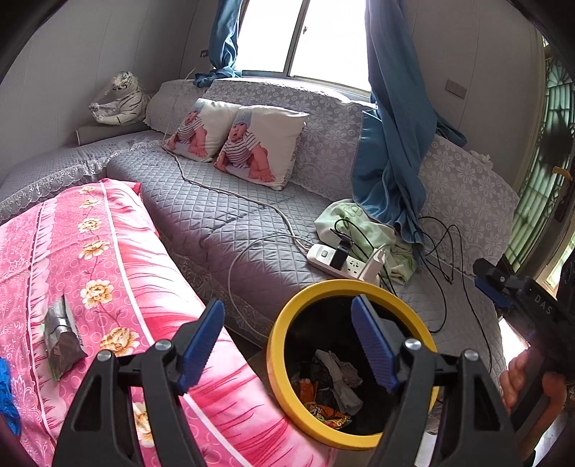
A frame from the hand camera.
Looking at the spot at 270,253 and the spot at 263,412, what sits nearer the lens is the spot at 263,412.
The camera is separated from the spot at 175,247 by six hundred three millimetres.
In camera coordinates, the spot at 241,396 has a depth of one hundred seventy-seven millimetres.
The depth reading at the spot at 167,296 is two hundred fifty-two millimetres.
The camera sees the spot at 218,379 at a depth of one hundred eighty-two millimetres.
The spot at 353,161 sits seven hundred ninety-five millimetres from the camera.
